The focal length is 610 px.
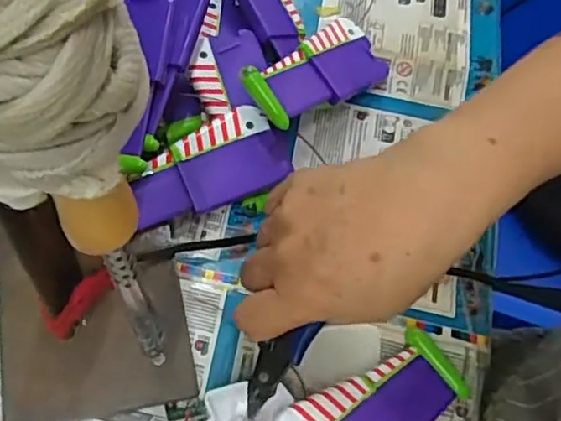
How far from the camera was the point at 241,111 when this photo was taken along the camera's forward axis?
37.8cm

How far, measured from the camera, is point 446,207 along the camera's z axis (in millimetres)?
277

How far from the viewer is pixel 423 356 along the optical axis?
1.182 ft

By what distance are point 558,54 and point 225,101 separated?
184mm

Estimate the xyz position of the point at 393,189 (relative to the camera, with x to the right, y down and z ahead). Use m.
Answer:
(0.048, -0.010, 0.278)

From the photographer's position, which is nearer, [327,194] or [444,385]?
[327,194]

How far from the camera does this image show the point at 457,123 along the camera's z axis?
291mm

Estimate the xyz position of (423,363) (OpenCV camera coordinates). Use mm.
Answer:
(77, 83, 358)

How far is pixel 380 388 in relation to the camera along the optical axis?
0.333 metres

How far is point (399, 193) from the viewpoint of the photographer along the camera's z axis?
0.910ft

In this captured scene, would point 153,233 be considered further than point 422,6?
No

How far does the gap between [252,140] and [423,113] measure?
0.132 metres

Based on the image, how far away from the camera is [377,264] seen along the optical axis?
28.0cm

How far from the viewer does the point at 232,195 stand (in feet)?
1.194

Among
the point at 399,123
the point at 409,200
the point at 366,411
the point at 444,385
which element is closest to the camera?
the point at 409,200

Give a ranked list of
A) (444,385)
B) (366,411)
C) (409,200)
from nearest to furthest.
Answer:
(409,200)
(366,411)
(444,385)

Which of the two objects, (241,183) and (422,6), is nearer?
(241,183)

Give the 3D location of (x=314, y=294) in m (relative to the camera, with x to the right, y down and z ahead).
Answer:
(0.014, 0.037, 0.286)

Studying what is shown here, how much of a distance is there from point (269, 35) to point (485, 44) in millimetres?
165

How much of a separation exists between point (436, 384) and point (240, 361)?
0.348 ft

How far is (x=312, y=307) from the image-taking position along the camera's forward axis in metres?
0.288

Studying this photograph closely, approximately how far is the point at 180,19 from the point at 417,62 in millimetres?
178

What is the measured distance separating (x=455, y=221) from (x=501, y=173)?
29mm
